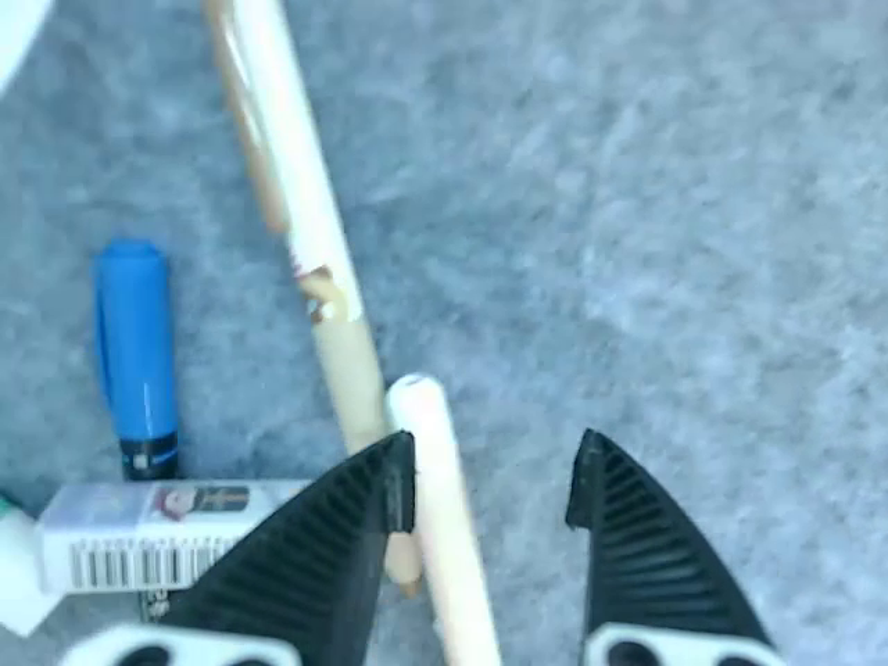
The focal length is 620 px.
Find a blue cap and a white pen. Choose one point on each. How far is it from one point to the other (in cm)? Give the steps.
Blue cap: at (133, 354), depth ≈ 12.4 cm
White pen: at (441, 515), depth ≈ 13.0 cm
Difference in the image plane ≈ 6.9 cm
Depth difference = 13.0 - 12.4 = 0.6 cm
Straight-line distance = sqrt(difference in the image plane^2 + depth difference^2) = sqrt(6.9^2 + 0.6^2) = 6.9 cm
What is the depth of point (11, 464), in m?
0.14
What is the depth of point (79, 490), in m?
0.13
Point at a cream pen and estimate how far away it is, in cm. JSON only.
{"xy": [299, 224], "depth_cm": 11.4}
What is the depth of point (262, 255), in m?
0.12
